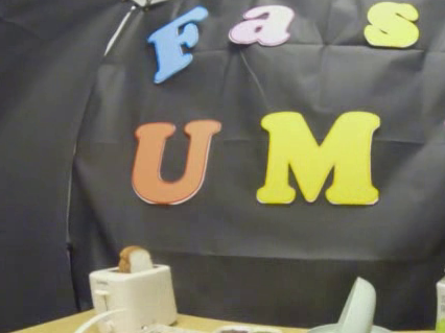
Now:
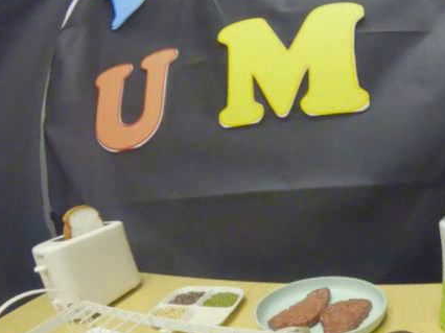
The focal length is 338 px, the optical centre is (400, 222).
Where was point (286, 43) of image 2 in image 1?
[318, 140]
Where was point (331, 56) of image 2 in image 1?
[353, 158]
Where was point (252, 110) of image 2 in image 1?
[285, 192]
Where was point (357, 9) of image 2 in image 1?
[375, 120]
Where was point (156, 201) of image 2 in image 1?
[188, 254]
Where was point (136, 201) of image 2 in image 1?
[168, 251]
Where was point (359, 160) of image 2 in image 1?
[367, 240]
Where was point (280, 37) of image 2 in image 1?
[313, 133]
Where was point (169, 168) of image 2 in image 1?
[205, 227]
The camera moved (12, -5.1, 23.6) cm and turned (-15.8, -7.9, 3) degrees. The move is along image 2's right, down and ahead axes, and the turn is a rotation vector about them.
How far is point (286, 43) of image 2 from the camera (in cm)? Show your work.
Match in image 1: (318, 140)
Lens distortion: too large to triangulate
Estimated depth ≈ 63.3 cm
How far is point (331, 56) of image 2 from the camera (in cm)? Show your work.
Match in image 1: (353, 158)
Lens distortion: too large to triangulate
Estimated depth ≈ 64.5 cm
